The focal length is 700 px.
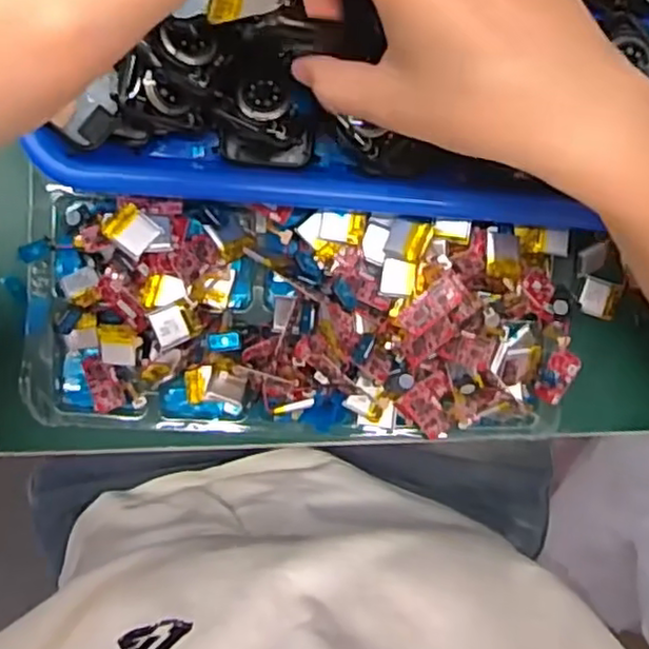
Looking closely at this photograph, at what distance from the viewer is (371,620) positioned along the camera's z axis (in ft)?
0.948

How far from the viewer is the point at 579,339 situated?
366 mm

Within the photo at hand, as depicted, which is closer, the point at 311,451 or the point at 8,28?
the point at 8,28

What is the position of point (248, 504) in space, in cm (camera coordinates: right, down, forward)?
(-5.3, 12.4, 48.3)

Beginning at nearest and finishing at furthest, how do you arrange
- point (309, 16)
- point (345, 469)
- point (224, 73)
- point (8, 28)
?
point (8, 28) < point (309, 16) < point (224, 73) < point (345, 469)

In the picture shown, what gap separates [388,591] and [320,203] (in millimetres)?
178

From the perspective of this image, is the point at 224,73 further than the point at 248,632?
Yes

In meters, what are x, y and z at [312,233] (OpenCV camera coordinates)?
(-0.006, -0.043, 0.330)

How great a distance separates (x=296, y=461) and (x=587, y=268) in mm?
252

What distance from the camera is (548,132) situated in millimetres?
235

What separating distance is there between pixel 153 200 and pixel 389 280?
114mm

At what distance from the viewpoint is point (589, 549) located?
71.8 cm

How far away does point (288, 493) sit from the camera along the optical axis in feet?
1.592

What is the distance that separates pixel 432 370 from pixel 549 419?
70mm

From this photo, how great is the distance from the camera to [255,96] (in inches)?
12.15

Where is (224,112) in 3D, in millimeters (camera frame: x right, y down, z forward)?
(-43, -92, 306)

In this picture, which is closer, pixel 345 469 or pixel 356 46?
pixel 356 46

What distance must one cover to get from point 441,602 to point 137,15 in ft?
0.858

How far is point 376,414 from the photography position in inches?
13.53

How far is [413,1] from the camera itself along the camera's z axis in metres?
0.225

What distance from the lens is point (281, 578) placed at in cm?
30.5

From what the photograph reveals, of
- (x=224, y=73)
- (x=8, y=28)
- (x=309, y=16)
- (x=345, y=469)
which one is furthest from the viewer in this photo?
(x=345, y=469)

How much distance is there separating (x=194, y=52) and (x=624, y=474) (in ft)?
1.937
